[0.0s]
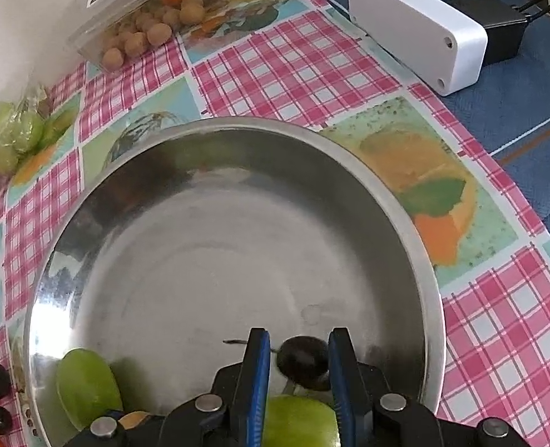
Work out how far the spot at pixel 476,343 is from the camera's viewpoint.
12 cm

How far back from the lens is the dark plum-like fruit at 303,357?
13 cm

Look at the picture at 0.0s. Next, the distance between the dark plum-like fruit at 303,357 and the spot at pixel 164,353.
9 cm

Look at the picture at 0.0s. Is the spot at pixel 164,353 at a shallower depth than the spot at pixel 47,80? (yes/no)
yes

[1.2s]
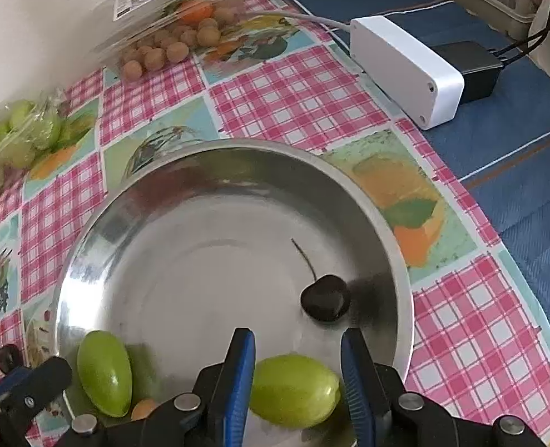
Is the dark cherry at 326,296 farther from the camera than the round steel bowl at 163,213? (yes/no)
no

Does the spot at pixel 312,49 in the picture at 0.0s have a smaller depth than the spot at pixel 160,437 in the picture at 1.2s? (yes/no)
no

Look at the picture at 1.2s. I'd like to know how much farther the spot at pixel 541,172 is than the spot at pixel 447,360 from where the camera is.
4 cm

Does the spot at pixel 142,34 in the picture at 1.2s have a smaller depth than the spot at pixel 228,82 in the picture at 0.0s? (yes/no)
no

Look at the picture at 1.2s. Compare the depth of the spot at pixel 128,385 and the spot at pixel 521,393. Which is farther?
the spot at pixel 128,385

